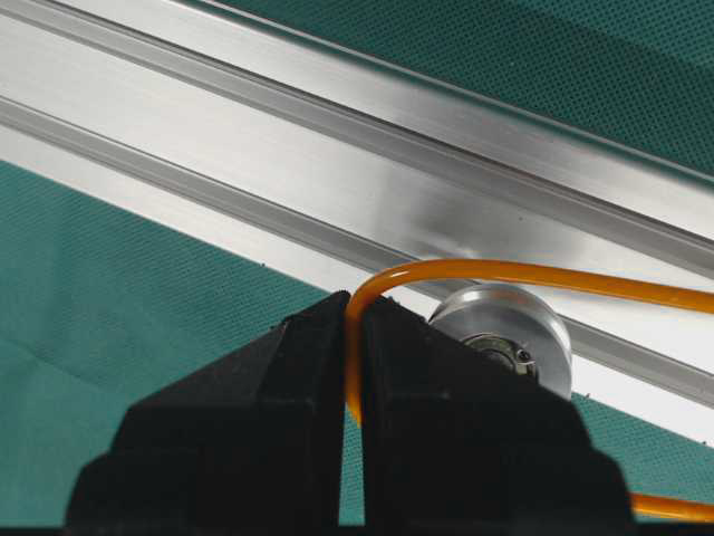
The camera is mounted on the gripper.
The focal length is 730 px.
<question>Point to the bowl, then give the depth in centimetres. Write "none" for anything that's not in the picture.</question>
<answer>none</answer>
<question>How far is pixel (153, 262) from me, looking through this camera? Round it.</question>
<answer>23 centimetres.</answer>
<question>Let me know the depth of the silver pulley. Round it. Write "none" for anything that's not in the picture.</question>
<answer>14 centimetres.</answer>
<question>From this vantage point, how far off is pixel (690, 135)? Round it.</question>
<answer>17 centimetres.</answer>
